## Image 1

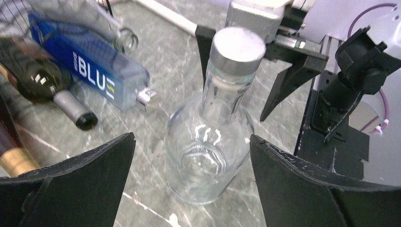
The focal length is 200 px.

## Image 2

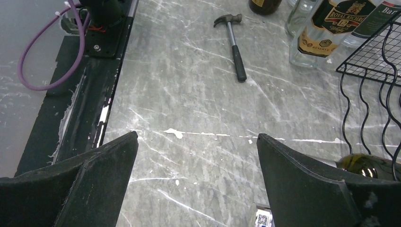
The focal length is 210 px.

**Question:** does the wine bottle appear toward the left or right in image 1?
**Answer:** Left

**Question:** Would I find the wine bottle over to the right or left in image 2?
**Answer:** Right

